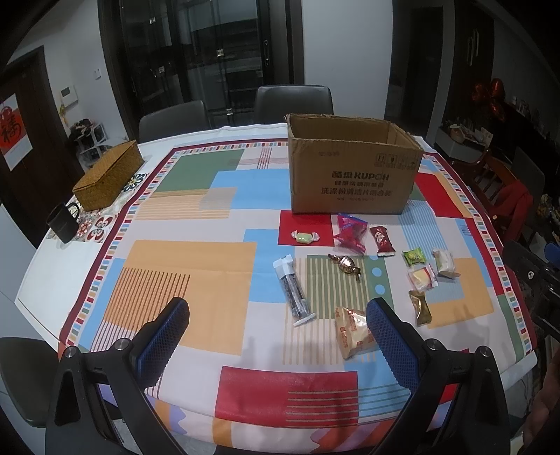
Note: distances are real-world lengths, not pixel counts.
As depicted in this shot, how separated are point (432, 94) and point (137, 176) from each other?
10.358 feet

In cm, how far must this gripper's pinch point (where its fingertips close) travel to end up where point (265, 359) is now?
16.4

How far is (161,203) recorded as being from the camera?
460mm

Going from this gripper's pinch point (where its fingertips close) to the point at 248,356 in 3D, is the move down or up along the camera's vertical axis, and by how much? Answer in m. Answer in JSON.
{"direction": "down", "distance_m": 0.117}

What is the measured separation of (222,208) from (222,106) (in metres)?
1.427

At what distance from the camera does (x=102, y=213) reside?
471mm

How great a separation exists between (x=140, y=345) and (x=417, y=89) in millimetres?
3655

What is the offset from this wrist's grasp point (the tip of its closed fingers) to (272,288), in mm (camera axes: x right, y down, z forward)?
(-7, 39, 179)

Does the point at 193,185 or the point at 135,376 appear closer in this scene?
the point at 135,376

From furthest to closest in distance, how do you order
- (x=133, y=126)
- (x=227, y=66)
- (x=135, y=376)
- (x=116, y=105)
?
(x=227, y=66) → (x=133, y=126) → (x=116, y=105) → (x=135, y=376)

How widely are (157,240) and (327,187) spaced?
1.108ft

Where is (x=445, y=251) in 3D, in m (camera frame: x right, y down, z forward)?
(0.298, 0.024, 0.298)

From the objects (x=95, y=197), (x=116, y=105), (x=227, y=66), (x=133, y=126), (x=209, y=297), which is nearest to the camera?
(x=209, y=297)

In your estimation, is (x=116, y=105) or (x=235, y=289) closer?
(x=235, y=289)

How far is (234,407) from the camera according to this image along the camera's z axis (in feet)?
0.648

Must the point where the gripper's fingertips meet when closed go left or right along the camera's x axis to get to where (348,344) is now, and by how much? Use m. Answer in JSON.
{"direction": "right", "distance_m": 0.086}

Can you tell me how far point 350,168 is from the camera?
0.318m

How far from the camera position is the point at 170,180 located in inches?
20.64

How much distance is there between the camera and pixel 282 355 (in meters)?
0.245

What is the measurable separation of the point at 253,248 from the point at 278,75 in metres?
1.433

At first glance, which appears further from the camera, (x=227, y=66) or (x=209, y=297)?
(x=227, y=66)

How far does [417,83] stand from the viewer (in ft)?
6.637

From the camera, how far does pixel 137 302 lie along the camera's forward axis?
298 millimetres

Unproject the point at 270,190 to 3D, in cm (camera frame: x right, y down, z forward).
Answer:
(-1.5, -10.2, 45.6)

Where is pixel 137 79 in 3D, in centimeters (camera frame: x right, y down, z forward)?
(-120.3, -136.0, 117.3)

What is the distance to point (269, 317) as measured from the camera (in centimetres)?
28.1

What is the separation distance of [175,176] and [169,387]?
51.5cm
